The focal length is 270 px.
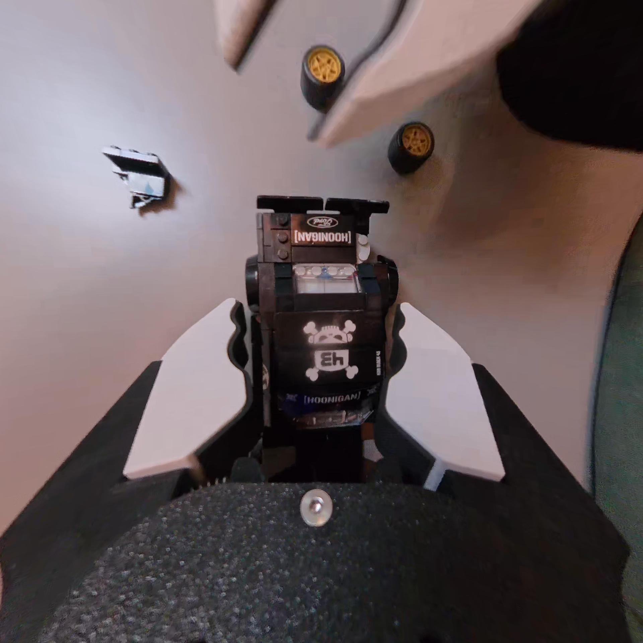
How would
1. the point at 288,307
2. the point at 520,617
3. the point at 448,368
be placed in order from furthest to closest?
the point at 288,307, the point at 448,368, the point at 520,617

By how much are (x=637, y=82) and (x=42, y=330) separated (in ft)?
1.25

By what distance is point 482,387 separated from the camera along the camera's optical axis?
0.08 metres

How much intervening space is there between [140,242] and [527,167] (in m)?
0.25

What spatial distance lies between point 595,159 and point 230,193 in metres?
0.26

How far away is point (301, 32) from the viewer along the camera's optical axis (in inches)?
6.21

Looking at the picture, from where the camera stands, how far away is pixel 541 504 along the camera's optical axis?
0.177ft

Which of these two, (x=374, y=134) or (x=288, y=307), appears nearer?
(x=288, y=307)

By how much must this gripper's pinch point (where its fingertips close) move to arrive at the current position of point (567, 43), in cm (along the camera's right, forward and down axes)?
(15.2, 2.2, -16.1)

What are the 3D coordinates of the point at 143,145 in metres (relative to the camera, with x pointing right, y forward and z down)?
(-0.095, 0.144, -0.094)

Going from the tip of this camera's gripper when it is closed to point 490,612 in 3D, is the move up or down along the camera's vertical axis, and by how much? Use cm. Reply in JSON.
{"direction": "down", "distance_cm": 5.1}

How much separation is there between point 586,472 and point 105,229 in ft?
1.13

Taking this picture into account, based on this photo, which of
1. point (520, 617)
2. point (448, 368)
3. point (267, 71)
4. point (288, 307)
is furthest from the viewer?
point (267, 71)

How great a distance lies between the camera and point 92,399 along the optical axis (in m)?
0.14

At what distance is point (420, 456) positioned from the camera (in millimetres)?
64

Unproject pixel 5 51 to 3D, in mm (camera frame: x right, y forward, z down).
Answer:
(-155, 133, -133)

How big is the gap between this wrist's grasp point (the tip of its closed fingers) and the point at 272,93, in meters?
0.12

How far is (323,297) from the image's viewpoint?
122 millimetres

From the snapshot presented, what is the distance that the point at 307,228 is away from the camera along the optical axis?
13.1 centimetres

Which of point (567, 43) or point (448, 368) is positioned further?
point (567, 43)

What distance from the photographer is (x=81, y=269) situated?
13.9 cm

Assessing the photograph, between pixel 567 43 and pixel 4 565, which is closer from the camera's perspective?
pixel 4 565

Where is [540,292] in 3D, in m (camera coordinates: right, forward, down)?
(0.151, 0.187, -0.020)

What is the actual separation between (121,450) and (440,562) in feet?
0.22

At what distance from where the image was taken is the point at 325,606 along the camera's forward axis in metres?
0.04

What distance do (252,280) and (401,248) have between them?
0.10 meters

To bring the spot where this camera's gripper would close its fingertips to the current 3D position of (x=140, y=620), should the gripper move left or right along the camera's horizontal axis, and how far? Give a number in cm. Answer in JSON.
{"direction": "left", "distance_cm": 2.3}
